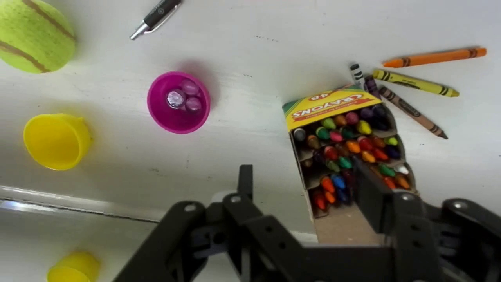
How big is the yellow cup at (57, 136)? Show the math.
Physical size: about 6.2 cm
Opposite edges: (56, 113), (60, 170)
Apparent size = sqrt((60 - 56)^2 + (170 - 113)^2) = 57 px
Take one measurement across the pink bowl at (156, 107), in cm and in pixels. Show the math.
Physical size: about 6.0 cm
Opposite edges: (147, 92), (209, 112)
Apparent size = sqrt((209 - 147)^2 + (112 - 92)^2) = 65 px
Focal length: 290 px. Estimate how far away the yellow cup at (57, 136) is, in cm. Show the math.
Distance from the camera = focal length * physical size / apparent size = 290 * 6.2 / 57 = 31.5 cm
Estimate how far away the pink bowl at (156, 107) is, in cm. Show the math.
Distance from the camera = focal length * physical size / apparent size = 290 * 6.0 / 65 = 26.8 cm
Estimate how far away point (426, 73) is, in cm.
28.2
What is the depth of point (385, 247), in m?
0.10
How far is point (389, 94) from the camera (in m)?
0.28
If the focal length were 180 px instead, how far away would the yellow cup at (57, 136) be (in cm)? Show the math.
Distance from the camera = focal length * physical size / apparent size = 180 * 6.2 / 57 = 19.6 cm
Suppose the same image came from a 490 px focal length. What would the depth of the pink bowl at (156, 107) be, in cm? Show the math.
Distance from the camera = focal length * physical size / apparent size = 490 * 6.0 / 65 = 45.2 cm
